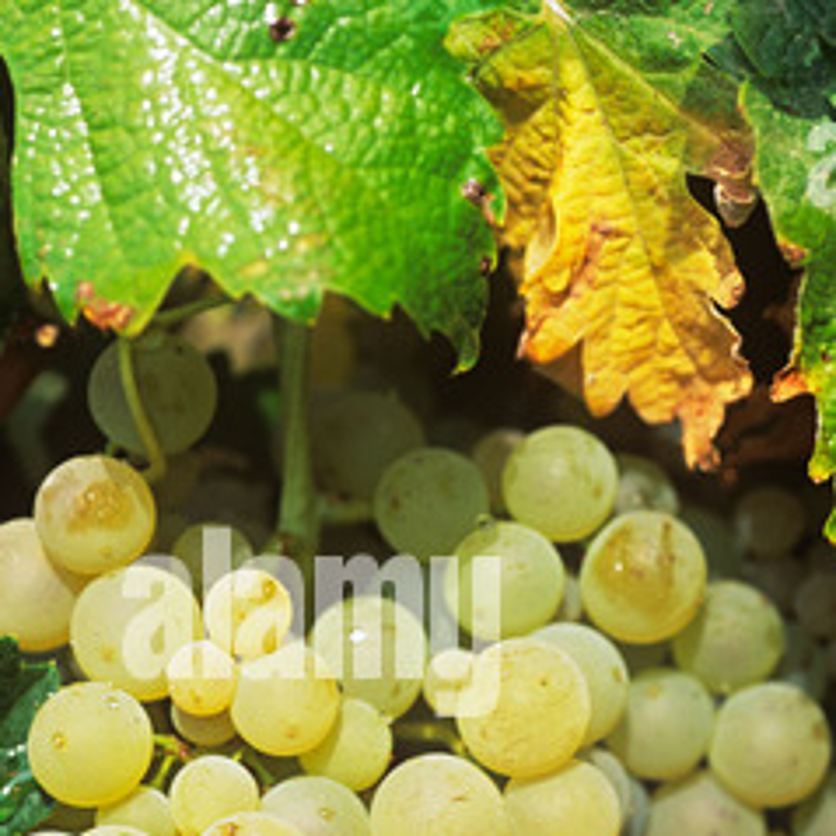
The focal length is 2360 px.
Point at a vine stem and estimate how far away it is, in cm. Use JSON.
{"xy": [295, 452], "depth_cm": 27.6}
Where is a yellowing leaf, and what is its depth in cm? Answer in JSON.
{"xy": [617, 225], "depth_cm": 26.5}
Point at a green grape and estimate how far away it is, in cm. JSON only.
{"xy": [438, 827], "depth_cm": 25.3}
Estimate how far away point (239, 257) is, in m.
0.243
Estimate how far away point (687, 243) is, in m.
0.264
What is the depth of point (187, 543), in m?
0.270
